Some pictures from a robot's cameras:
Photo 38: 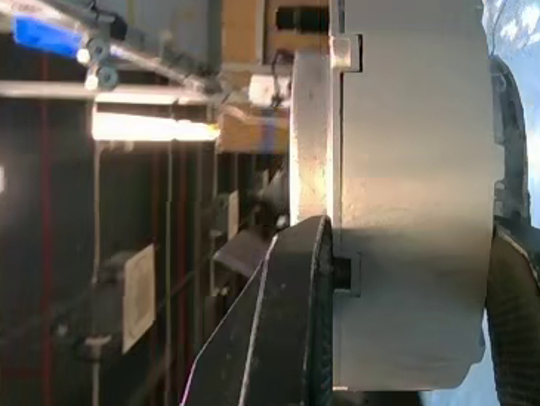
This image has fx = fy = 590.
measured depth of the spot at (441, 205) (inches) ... 3.4
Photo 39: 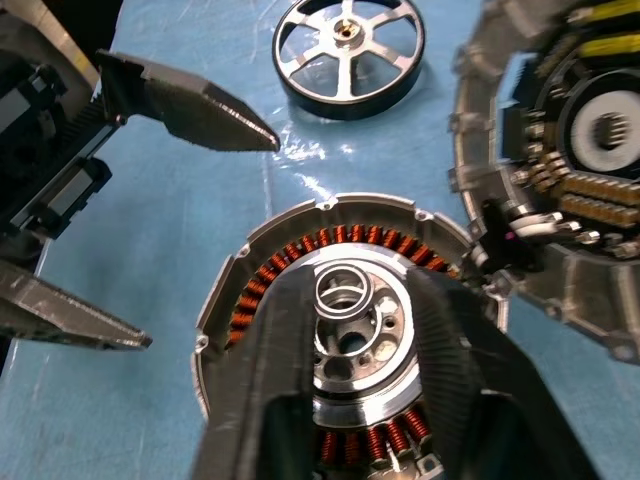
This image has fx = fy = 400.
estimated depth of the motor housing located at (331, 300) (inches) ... 5.1
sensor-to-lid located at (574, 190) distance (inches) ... 3.5
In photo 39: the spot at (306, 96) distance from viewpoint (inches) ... 8.3
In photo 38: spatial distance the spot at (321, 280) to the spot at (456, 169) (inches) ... 1.1
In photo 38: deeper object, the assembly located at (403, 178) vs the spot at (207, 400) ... assembly located at (403, 178)
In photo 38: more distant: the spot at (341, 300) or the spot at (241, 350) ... spot at (341, 300)
